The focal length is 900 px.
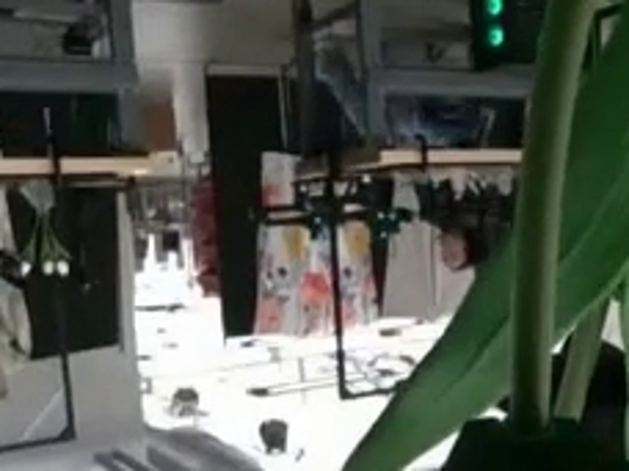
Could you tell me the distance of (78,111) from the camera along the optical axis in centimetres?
322.2

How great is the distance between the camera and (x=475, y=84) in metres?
3.679

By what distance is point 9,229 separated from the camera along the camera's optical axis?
327.9 cm

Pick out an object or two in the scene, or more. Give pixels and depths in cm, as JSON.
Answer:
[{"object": "stem", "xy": [550, 125], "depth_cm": 10.0}]

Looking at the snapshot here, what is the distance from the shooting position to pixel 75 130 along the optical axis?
3.230m

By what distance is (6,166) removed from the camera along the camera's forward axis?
3034mm

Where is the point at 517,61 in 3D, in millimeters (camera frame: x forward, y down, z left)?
(3533, -681, -805)

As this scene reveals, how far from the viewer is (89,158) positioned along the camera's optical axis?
3121mm

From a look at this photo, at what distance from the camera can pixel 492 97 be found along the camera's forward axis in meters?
3.764

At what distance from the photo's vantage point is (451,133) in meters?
3.802
